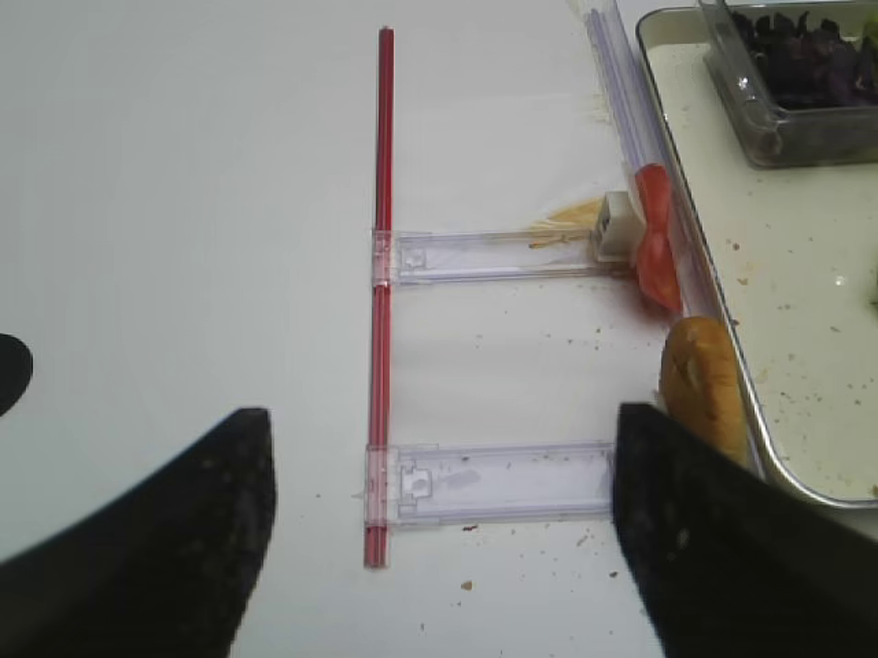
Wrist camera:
In this wrist-cam shot, is the red tomato slice on the left or the right side of the fingers? Answer: right
How far away is the red strip at pixel [379, 405] from the hand's fingertips? Use mm. Leave out the unit. Answer: 240
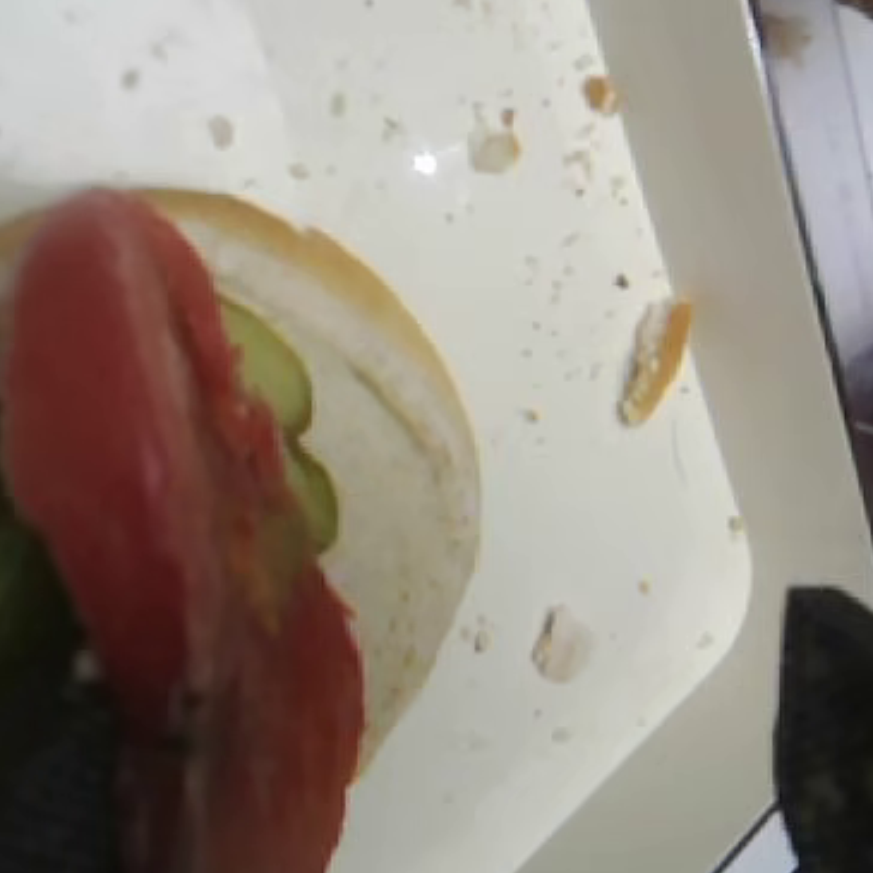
In this wrist-cam shot, is the red tomato slice at pixel [142, 456] on the left or the right side of the fingers? Answer: left
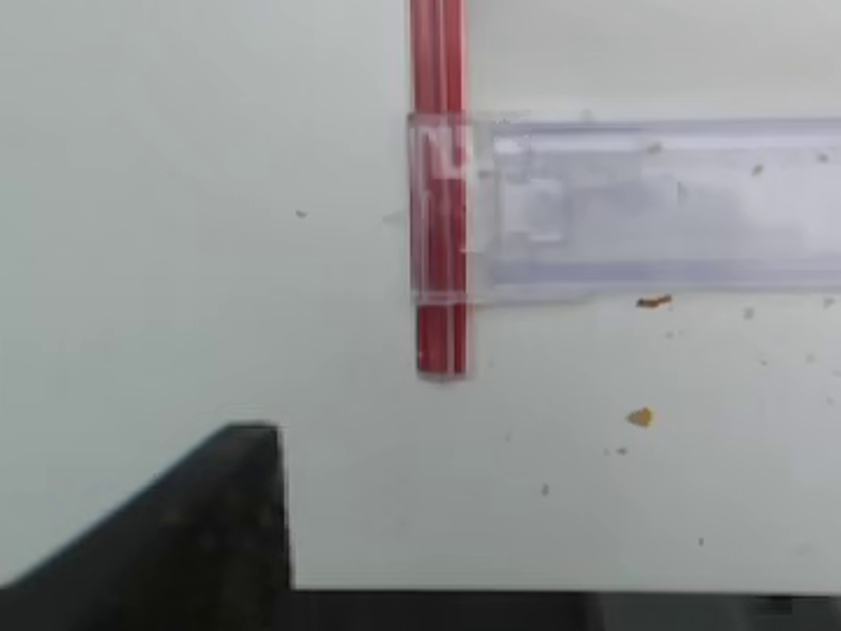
In this wrist-cam shot, is the red strip on the left or the right side of the fingers? Answer: left
